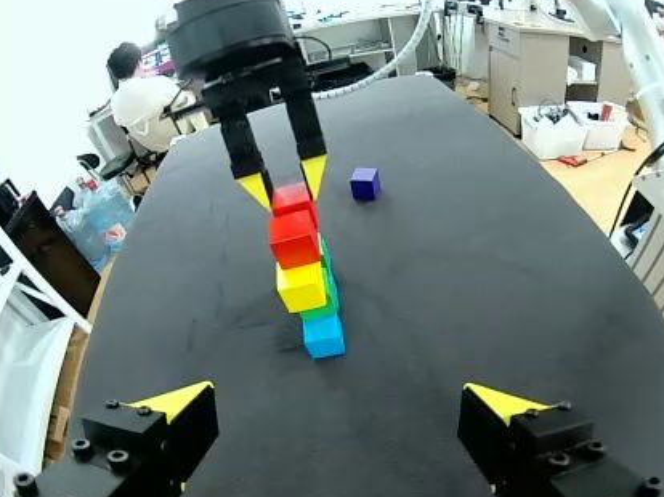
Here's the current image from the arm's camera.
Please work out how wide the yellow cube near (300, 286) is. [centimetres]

about 3.4 centimetres

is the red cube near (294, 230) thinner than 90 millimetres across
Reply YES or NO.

YES

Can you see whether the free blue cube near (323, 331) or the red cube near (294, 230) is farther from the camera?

the free blue cube

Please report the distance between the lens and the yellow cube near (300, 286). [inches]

about 9.6 inches

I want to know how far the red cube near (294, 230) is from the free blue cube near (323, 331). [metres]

about 0.092 metres

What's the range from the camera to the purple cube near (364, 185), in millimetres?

about 419 millimetres

